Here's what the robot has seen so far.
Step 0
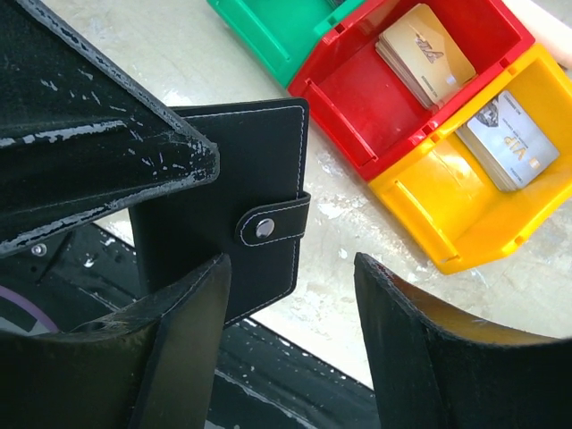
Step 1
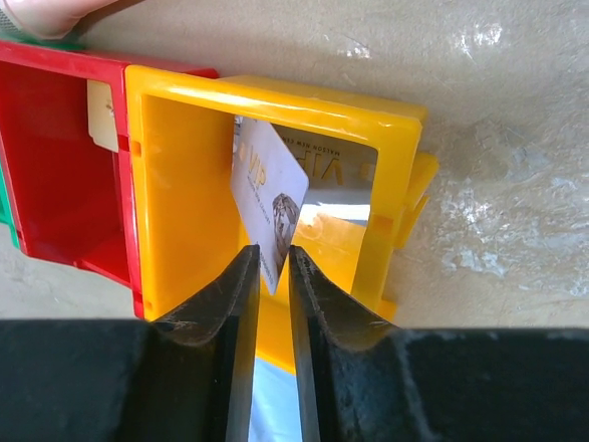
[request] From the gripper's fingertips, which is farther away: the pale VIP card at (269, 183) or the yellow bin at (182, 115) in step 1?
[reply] the yellow bin
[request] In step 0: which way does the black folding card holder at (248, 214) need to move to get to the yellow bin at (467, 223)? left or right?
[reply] right
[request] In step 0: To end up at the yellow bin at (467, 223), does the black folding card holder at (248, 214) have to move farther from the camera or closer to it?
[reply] farther
